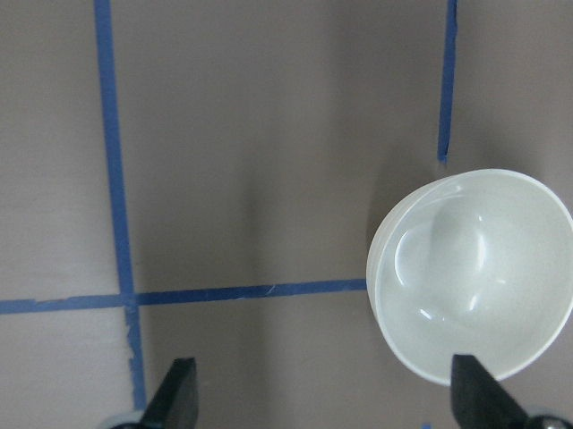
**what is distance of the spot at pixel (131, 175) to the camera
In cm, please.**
28.7

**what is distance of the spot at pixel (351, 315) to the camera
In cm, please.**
33.7

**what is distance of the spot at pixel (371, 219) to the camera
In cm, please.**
32.5

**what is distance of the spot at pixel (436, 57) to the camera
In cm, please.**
31.1

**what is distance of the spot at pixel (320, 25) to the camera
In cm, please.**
29.1

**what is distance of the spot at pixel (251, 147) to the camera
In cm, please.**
29.8

